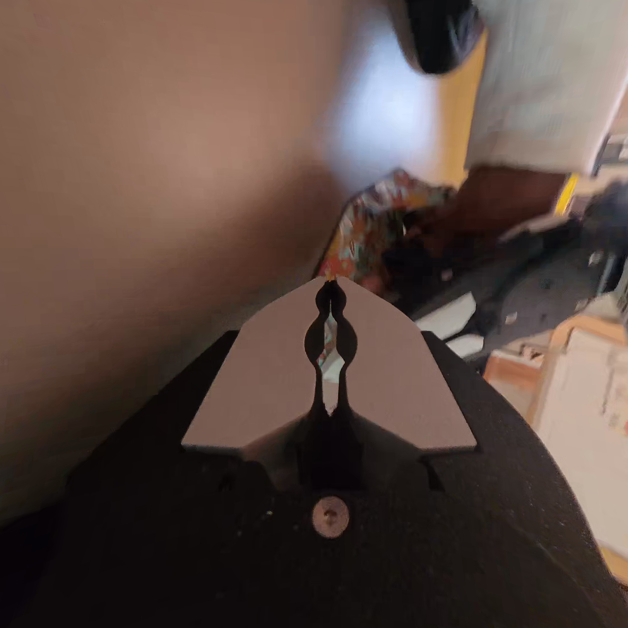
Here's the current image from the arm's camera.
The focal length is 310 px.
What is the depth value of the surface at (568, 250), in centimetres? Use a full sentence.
The surface at (568, 250) lies at roughly 11.7 cm from the camera.
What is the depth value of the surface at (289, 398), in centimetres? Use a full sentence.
The surface at (289, 398) lies at roughly 7.6 cm from the camera.
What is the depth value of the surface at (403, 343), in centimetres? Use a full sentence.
The surface at (403, 343) lies at roughly 9.0 cm from the camera.
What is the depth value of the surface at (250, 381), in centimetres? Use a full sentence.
The surface at (250, 381) lies at roughly 8.1 cm from the camera.
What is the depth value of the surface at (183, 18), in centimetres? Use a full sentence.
The surface at (183, 18) lies at roughly 7.7 cm from the camera.
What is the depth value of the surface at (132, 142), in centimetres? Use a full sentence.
The surface at (132, 142) lies at roughly 7.7 cm from the camera.
